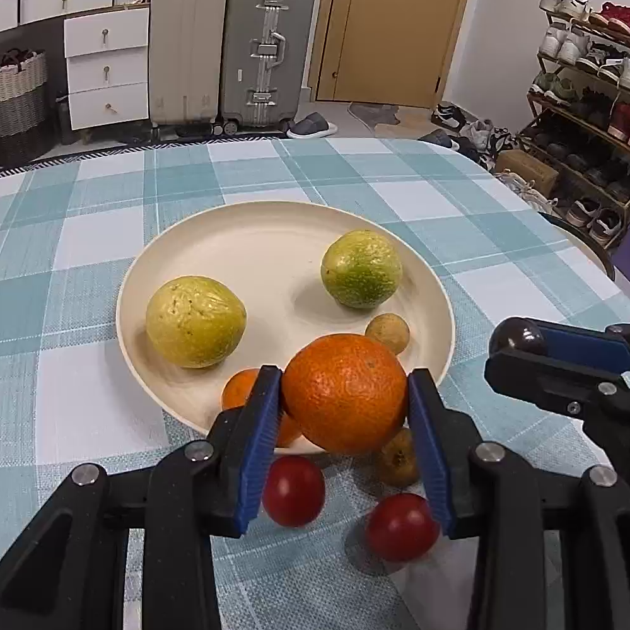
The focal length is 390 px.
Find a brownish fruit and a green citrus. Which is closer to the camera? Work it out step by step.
Brownish fruit: pixel (398, 456), depth ≈ 17.8 cm
Green citrus: pixel (361, 269), depth ≈ 25.5 cm
Compare the depths: 17.8 < 25.5
Closer to the camera: brownish fruit
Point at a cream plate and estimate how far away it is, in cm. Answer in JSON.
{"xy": [254, 234], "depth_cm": 32.3}
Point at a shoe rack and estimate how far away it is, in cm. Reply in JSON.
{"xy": [601, 89], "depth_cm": 144.3}
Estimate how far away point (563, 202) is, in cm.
170.8
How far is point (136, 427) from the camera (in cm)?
18.8
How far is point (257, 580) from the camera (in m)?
0.141
